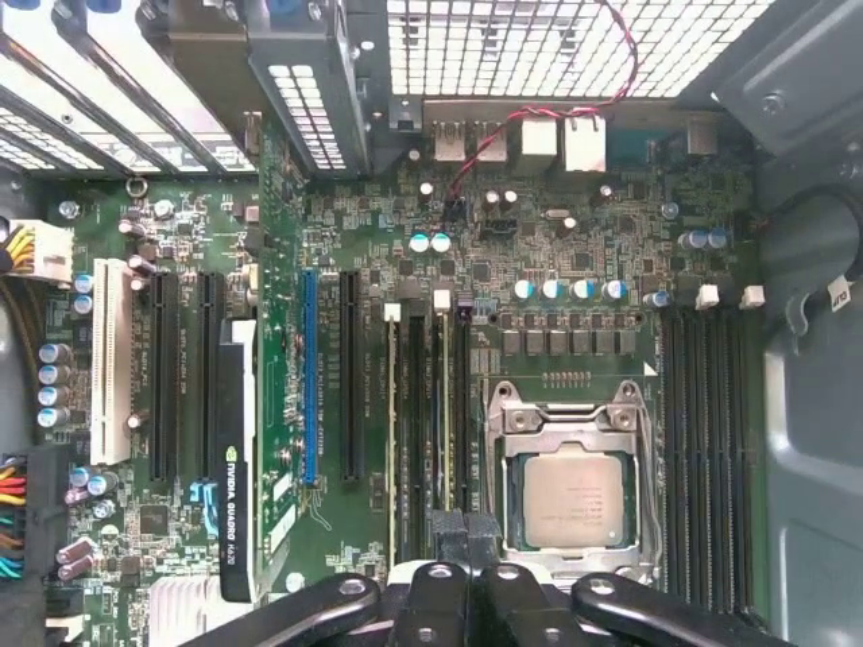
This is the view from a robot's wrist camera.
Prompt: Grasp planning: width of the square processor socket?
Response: About 4.4 cm.

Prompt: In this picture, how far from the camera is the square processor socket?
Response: About 23.1 cm.

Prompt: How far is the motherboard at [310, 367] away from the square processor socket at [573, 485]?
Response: About 12.4 cm.

